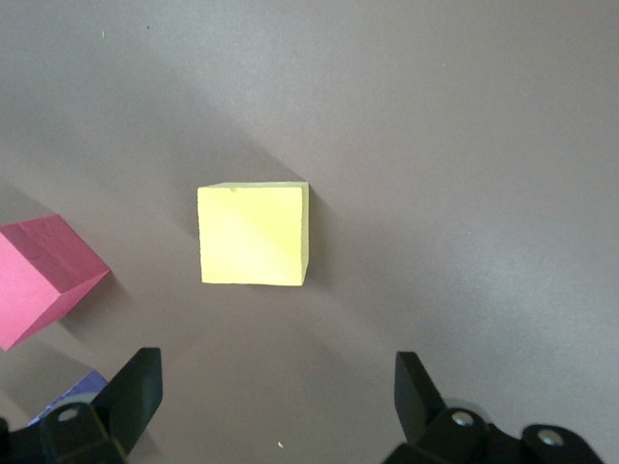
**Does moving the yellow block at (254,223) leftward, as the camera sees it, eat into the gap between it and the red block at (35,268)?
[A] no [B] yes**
B

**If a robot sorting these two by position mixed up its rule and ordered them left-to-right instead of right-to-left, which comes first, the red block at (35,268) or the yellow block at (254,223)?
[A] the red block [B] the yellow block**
A

